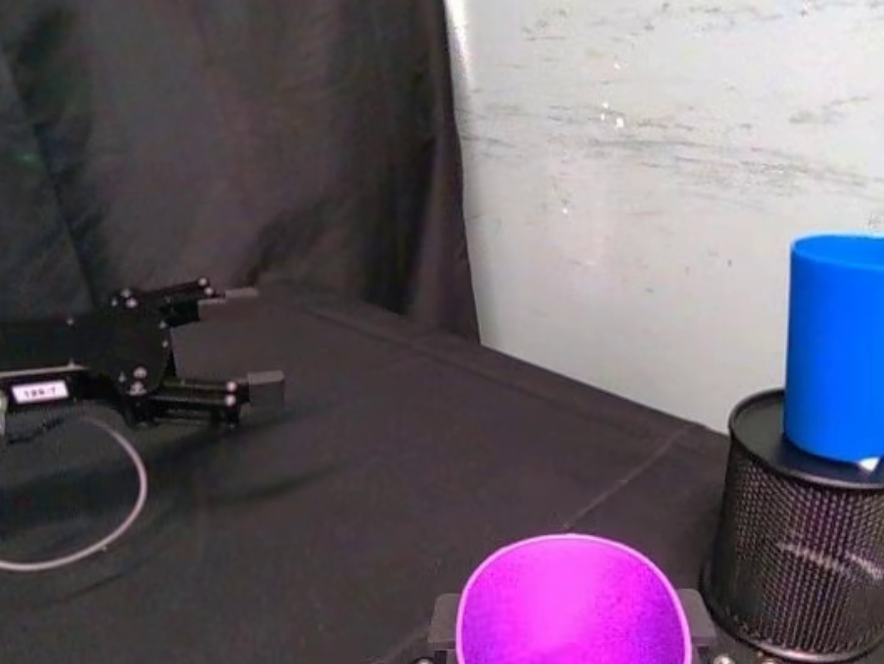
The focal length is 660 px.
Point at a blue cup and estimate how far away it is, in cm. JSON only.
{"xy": [866, 347], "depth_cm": 24.2}
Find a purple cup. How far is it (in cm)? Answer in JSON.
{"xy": [569, 658], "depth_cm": 17.2}
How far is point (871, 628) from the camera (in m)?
0.30
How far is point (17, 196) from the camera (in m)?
0.66
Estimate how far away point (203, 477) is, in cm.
44.0
